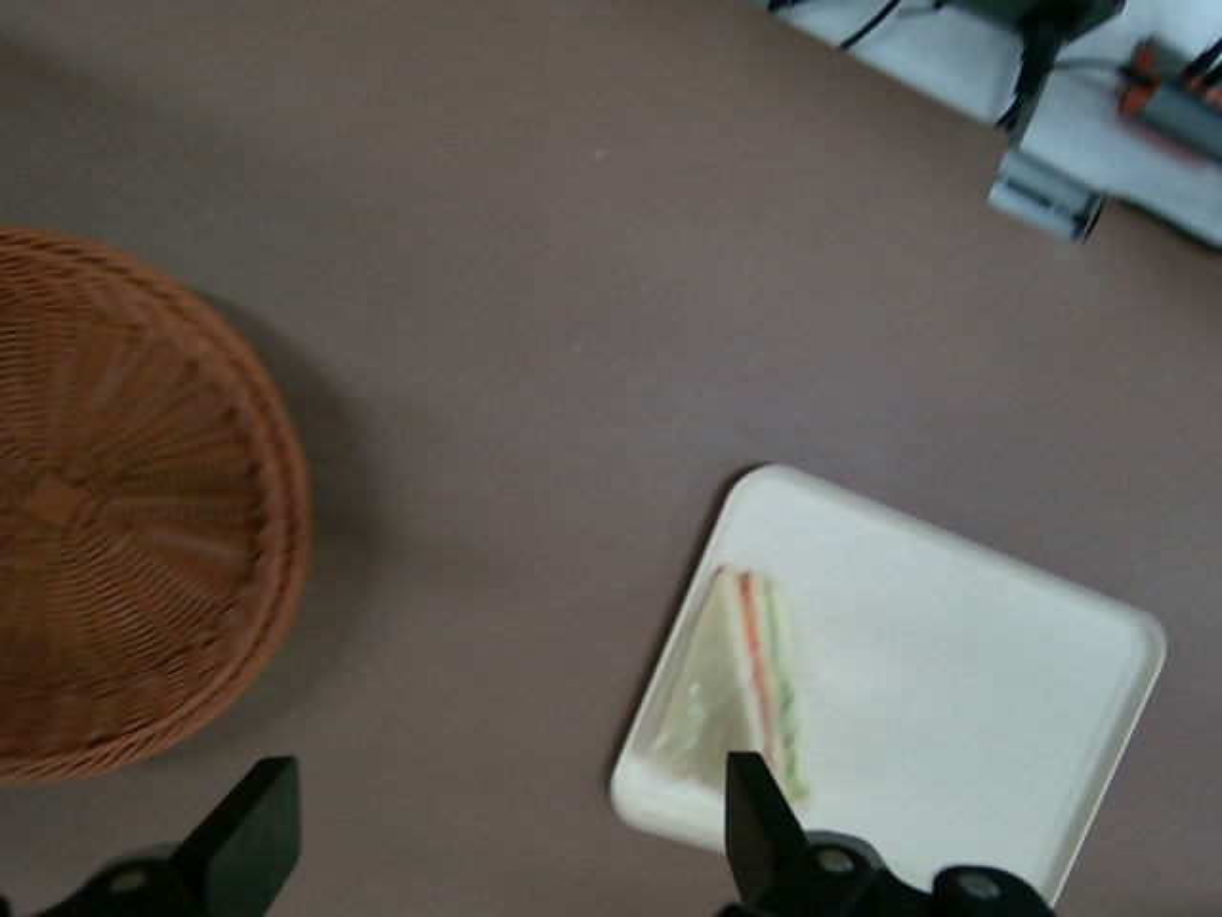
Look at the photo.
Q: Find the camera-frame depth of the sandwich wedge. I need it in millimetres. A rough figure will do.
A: 459
